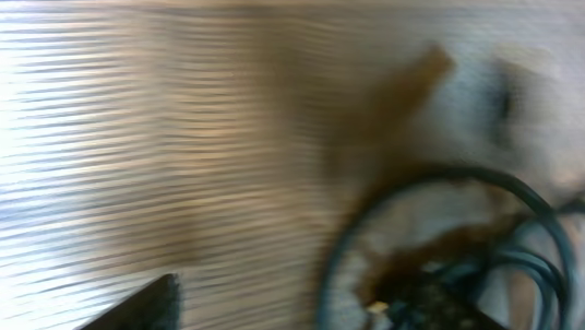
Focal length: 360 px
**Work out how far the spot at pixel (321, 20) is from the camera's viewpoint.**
It's roughly 10.5 centimeters from the lens.

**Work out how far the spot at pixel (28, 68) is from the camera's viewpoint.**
It's roughly 8.5 centimeters from the lens.

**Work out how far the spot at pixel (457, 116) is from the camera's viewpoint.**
It's roughly 13.1 centimeters from the lens.

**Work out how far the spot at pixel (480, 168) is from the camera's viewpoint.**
It's roughly 14.1 centimeters from the lens.

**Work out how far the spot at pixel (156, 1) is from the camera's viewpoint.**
It's roughly 9.0 centimeters from the lens.

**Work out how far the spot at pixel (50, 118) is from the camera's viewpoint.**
It's roughly 8.9 centimeters from the lens.

